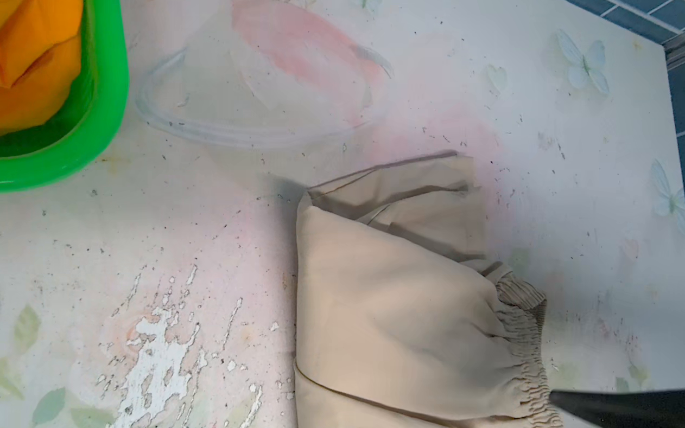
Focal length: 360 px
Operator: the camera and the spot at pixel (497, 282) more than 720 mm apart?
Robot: no
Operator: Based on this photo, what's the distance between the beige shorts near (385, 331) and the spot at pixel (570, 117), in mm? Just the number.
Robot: 462
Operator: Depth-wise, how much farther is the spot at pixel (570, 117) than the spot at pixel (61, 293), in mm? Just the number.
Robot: 373
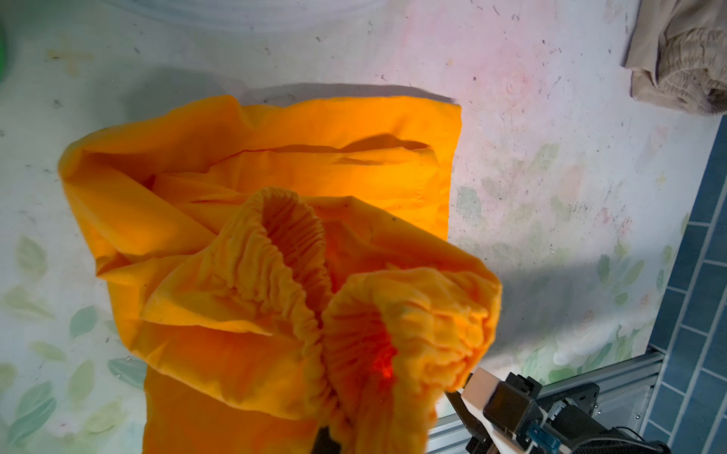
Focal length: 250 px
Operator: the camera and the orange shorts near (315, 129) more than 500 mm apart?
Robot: no
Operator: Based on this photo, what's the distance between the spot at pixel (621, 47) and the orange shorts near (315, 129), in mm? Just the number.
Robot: 391
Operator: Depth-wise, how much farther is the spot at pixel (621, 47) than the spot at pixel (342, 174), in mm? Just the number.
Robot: 85
